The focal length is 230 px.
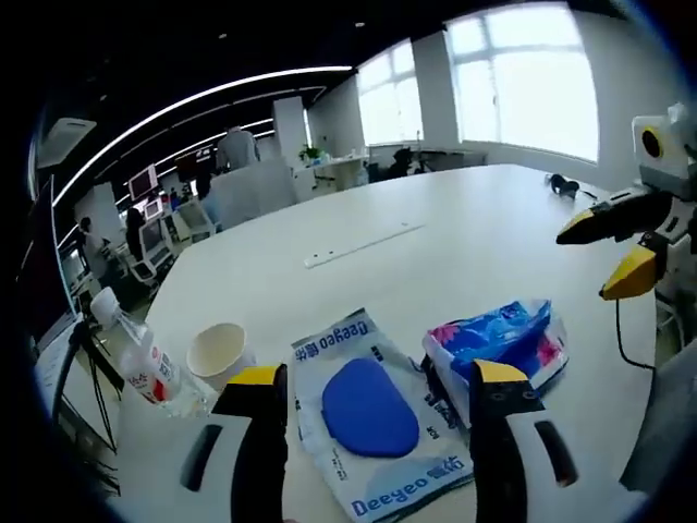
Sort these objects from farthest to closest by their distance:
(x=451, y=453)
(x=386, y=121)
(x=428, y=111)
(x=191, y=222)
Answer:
(x=386, y=121), (x=428, y=111), (x=191, y=222), (x=451, y=453)

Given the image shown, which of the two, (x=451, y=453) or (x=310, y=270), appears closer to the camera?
(x=451, y=453)

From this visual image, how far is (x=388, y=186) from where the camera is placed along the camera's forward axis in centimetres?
97.1

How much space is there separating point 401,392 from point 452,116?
9.821 feet

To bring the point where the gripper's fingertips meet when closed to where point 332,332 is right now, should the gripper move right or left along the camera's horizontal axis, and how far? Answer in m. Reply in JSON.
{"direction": "left", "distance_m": 0.040}

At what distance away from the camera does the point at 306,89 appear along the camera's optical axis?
4.044 metres

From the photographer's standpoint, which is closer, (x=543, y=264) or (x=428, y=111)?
(x=543, y=264)

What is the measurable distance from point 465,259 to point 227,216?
3.701ft

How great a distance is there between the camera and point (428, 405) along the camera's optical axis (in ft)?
0.575

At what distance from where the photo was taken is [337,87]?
13.052 ft

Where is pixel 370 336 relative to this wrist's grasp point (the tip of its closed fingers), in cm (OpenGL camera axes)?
(0.3, -2.6, -12.8)

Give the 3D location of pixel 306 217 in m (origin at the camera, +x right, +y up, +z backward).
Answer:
(-0.212, 0.169, -0.737)

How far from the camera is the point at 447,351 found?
0.169 metres

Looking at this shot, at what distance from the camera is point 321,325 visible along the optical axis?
0.299 meters

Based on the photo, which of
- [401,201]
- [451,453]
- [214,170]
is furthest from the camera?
[214,170]

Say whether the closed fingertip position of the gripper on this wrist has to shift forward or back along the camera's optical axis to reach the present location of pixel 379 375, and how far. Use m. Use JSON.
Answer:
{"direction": "forward", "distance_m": 0.085}

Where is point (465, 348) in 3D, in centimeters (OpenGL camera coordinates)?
(8.7, -7.3, -18.9)

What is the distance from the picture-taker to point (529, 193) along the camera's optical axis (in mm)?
737

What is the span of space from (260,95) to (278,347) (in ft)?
17.953

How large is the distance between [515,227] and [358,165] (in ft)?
10.487

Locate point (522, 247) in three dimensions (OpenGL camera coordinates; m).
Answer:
(0.311, 0.041, -0.397)

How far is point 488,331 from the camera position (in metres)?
0.204

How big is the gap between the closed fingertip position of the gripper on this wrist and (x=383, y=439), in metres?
0.095

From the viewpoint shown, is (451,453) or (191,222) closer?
(451,453)

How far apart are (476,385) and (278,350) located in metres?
0.252

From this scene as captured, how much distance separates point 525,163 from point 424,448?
2.537 meters

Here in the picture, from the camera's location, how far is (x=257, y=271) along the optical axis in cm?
45.7
